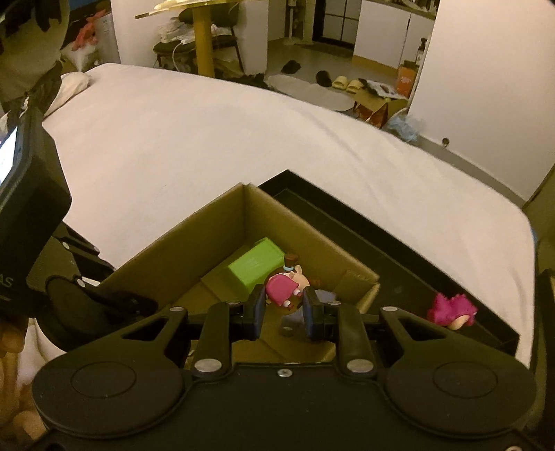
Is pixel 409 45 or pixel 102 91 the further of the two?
pixel 409 45

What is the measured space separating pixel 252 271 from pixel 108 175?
14.46 inches

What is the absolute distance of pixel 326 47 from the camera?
2.387 metres

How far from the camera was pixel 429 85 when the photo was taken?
103.0 cm

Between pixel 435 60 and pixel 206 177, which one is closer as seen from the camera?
pixel 206 177

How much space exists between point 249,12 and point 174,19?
50.2 cm

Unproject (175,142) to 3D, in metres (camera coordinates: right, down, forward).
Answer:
(-0.211, -0.168, 0.451)

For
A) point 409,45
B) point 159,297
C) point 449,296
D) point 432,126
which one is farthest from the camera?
point 409,45

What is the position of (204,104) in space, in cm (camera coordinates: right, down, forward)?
(-19.3, -29.9, 54.8)

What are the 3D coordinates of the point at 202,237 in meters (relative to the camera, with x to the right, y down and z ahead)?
(-0.076, 0.008, 0.233)

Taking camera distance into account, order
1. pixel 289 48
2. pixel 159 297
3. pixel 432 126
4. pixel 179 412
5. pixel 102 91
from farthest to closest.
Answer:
1. pixel 289 48
2. pixel 432 126
3. pixel 102 91
4. pixel 159 297
5. pixel 179 412

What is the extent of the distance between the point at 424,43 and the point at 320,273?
5.281ft

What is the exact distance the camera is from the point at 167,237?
19.5 centimetres

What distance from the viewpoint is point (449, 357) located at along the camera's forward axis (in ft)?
0.169

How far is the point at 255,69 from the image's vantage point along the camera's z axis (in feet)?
5.367

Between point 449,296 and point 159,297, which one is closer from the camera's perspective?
point 159,297

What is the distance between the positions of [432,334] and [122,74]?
118.7cm

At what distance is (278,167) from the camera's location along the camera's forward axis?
1.350 ft

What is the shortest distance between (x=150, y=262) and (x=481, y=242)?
0.449 meters

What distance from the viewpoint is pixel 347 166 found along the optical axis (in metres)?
0.422

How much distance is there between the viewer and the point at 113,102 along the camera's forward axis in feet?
1.946

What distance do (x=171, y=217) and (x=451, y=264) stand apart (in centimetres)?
39.9

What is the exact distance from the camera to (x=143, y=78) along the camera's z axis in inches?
27.31
